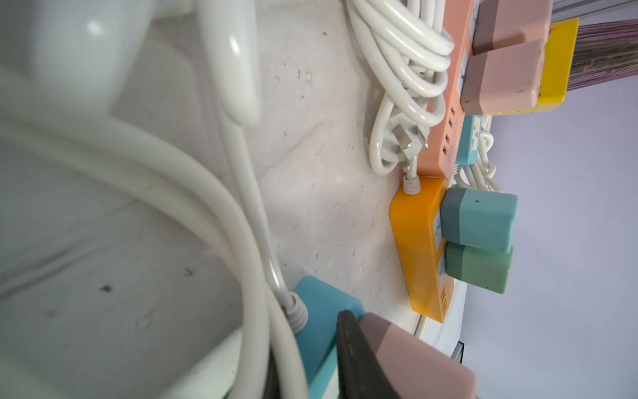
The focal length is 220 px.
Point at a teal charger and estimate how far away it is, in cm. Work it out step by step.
Location: (477, 213)
Edges: (472, 246), (481, 190)
Apparent size = sqrt((481 - 472)^2 + (246 - 190)^2) = 57 px
True size ≈ 4.4 cm
Distance from the camera = focal length * true size / apparent size = 220 * 4.4 / 57 = 17.0 cm
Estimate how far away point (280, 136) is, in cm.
9.6
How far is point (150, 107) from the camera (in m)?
0.063
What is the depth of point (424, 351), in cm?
9.3
